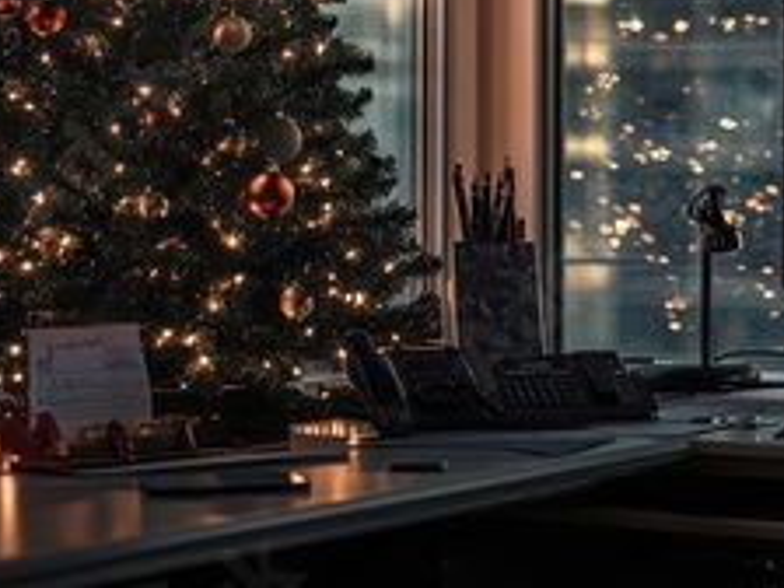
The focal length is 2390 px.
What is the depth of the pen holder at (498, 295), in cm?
304.9
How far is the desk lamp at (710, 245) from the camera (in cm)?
321.1
